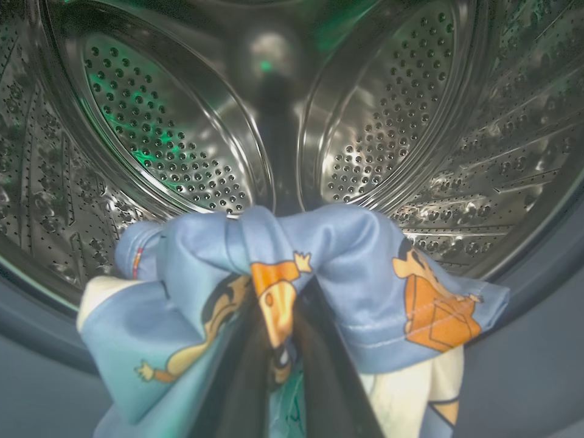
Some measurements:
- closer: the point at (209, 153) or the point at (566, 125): the point at (566, 125)
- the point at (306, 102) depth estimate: 0.381 metres
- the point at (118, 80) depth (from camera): 0.362 metres
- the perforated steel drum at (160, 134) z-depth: 0.396 metres
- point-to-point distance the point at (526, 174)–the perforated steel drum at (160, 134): 0.423 metres
